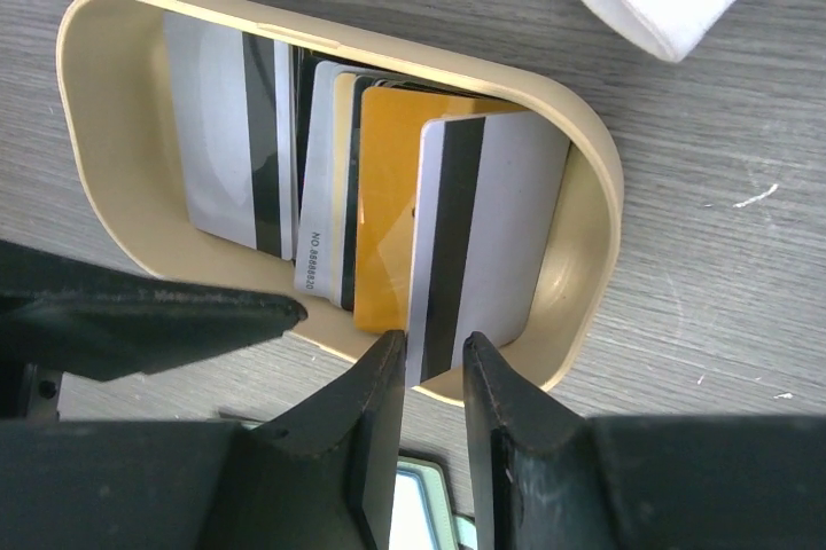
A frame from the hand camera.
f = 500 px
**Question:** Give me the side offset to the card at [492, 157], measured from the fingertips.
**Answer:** right 17 millimetres

